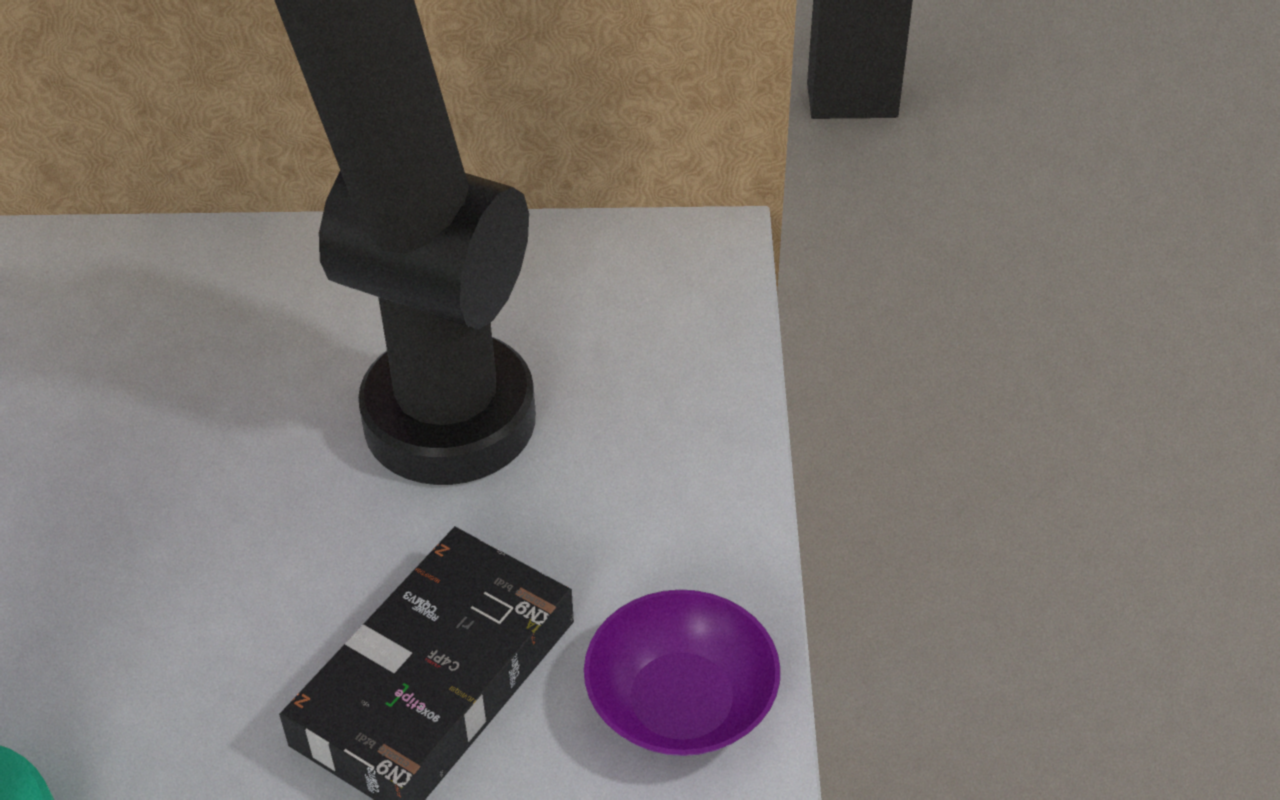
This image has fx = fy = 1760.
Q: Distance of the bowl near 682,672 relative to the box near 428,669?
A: It's about 5.8in.
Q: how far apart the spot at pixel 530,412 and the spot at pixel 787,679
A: 9.7in
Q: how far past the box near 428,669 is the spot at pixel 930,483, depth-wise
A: 39.2in more distance.
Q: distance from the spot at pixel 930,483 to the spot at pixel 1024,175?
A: Just about 22.3in.
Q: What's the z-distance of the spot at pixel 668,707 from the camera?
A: It's 39.4in away.
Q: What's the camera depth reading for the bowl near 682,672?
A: It's about 40.0in away.
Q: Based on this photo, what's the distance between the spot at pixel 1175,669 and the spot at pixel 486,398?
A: I'd say 38.9in.
